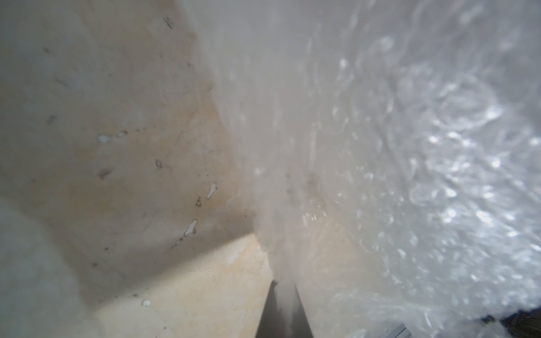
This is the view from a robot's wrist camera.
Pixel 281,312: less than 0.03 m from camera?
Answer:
no
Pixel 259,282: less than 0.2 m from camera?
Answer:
yes
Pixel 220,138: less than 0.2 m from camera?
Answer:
yes
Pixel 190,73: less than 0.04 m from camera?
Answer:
no
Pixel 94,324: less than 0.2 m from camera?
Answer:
yes
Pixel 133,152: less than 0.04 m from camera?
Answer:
no
